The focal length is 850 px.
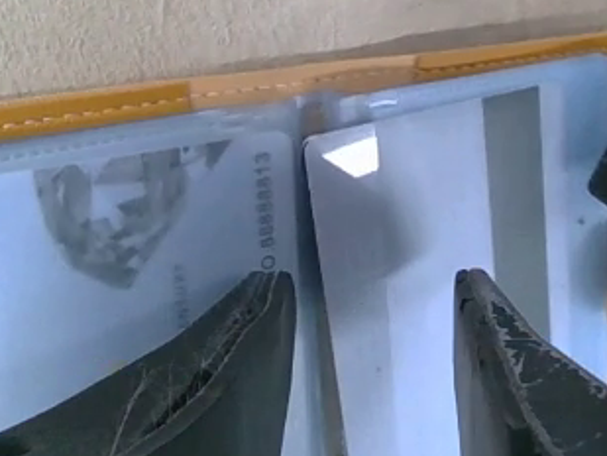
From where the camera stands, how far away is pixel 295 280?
16.0 cm

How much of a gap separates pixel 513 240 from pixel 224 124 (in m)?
0.068

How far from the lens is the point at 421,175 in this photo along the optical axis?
164mm

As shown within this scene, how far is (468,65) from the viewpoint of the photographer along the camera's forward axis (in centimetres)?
16.2

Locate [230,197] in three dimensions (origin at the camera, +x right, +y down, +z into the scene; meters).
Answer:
(-0.012, -0.006, 0.149)

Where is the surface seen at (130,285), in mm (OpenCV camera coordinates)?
(-28, 9, 147)

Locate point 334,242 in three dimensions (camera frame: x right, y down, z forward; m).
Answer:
(0.006, 0.003, 0.160)

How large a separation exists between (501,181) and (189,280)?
0.217 ft

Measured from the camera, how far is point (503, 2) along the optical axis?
0.534ft

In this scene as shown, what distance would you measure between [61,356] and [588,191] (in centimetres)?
10.9

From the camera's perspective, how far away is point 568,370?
0.312 feet

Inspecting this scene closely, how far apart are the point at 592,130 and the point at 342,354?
7.0 cm

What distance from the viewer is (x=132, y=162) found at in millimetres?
141

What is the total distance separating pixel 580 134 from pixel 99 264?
0.099 metres

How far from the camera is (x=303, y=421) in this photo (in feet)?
0.571

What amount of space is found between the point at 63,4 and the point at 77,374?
0.061 metres

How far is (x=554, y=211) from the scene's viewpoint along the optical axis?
0.579 feet

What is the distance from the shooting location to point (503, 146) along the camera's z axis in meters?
0.168

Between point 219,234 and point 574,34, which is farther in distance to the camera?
point 574,34
